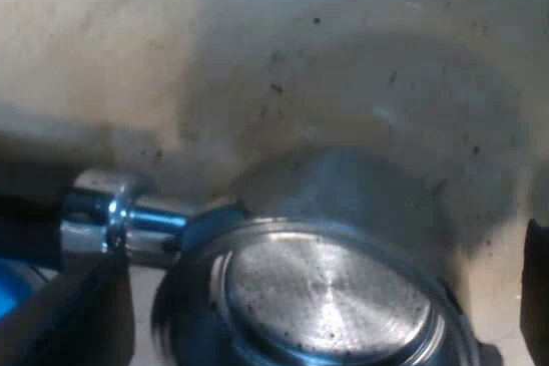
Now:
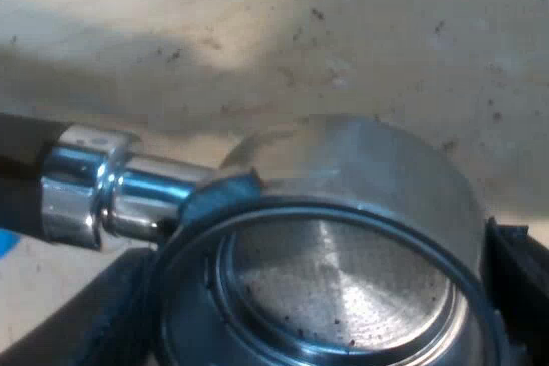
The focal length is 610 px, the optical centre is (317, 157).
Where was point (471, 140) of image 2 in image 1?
[457, 178]
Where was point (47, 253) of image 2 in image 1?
hidden
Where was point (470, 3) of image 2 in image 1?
[417, 48]
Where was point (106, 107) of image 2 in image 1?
hidden
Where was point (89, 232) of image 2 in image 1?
moved
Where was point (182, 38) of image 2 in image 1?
[160, 135]
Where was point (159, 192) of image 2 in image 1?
moved
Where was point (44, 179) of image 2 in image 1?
moved
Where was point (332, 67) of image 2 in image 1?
[304, 134]
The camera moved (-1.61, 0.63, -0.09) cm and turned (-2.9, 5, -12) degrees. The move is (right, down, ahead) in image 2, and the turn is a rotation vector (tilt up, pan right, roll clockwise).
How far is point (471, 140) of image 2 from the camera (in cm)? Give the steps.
Same point in image 1: (457, 178)
Lens distortion: small
With the camera's turn undone = (457, 178) rotated by (2.9, -5, 12) degrees = (398, 170)
Parallax in x = 398 - 471 = -73 px
Pixels from centre = 398 - 317 = 81 px
Depth = (focal length * move right - pixels from centre * move ahead) / parallax = (610 * (-1.61) - 81 * (-0.09)) / (-73) = (-982.1 - (-7.29)) / (-73) = -974.81 / (-73) = 13.4 cm
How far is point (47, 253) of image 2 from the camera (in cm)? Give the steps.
Same point in image 1: hidden, so can't triangulate
Depth by eye ~ 19.6 cm
